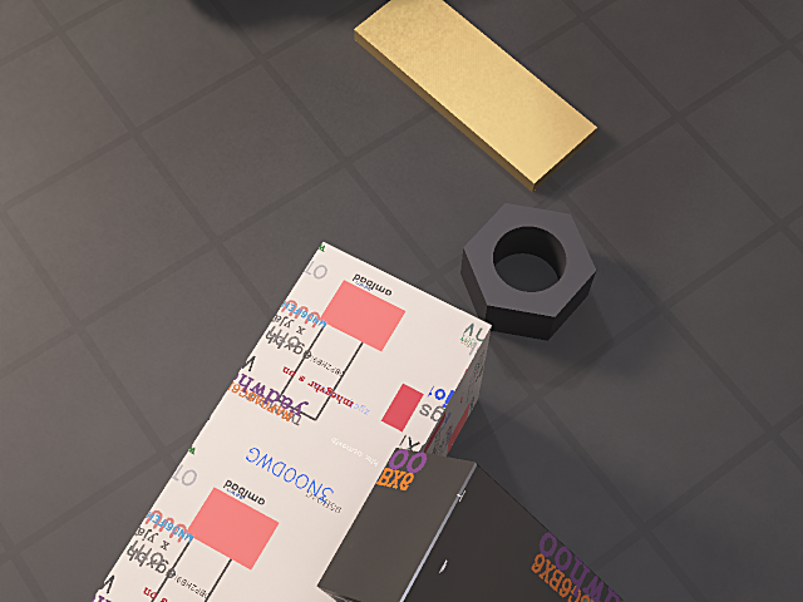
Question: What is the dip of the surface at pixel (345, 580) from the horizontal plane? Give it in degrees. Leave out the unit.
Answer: 44

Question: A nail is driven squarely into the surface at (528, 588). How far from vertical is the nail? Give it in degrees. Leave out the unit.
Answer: 46

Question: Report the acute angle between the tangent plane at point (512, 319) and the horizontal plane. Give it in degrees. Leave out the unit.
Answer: 90

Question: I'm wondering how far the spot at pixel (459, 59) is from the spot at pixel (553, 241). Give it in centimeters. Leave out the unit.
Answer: 8.6

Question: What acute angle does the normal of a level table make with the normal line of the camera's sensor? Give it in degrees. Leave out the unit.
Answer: 24

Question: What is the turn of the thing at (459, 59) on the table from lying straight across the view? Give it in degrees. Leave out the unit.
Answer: 46

